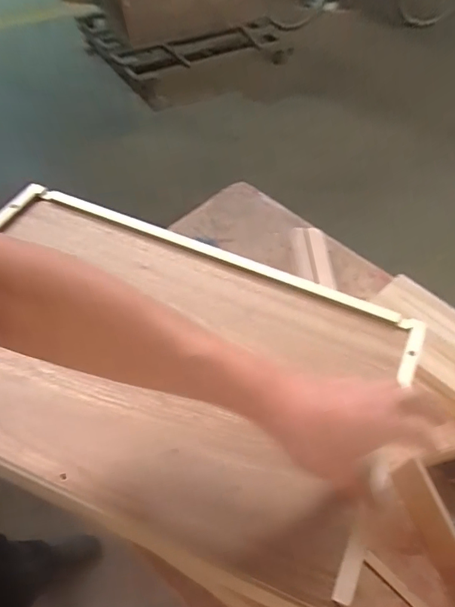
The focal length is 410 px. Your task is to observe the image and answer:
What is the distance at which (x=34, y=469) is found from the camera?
0.372 m

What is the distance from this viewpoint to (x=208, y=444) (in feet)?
1.306

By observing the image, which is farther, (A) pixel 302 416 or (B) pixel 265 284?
(B) pixel 265 284

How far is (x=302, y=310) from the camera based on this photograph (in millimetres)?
529

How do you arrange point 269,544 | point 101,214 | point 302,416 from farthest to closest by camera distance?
point 101,214 > point 269,544 > point 302,416

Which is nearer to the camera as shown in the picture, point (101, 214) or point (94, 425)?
point (94, 425)

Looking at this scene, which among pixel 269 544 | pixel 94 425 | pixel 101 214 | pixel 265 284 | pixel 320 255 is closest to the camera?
pixel 269 544

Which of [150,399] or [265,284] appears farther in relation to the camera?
[265,284]

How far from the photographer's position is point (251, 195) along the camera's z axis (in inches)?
45.69

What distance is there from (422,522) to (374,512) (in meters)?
0.074

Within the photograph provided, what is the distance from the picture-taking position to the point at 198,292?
54.2cm

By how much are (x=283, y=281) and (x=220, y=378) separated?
0.279m

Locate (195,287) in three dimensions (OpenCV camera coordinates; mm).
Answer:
(-40, -12, 548)

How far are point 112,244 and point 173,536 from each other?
1.304 ft

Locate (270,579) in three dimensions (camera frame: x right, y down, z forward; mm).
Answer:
(39, 245, 315)

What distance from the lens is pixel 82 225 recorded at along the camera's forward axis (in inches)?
24.39

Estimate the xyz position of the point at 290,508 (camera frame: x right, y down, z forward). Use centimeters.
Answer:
(5.9, 19.2, 34.9)

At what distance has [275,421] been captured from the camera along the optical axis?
0.970ft

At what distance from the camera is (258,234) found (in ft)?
3.521

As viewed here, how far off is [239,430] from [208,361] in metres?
0.143

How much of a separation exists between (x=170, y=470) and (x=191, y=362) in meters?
0.141

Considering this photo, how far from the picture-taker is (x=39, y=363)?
0.451 metres

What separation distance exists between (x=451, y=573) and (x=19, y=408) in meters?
0.680
